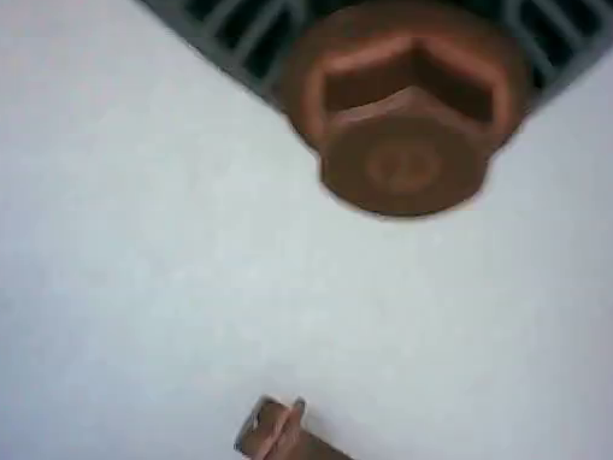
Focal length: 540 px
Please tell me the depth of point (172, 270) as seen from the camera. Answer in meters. 0.293 m.
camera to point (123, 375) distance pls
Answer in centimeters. 28.8 cm.
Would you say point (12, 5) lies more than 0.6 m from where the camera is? No.
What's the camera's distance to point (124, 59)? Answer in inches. 12.1 in.
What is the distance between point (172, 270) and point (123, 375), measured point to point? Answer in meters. 0.062 m.
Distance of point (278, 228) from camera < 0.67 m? Yes.
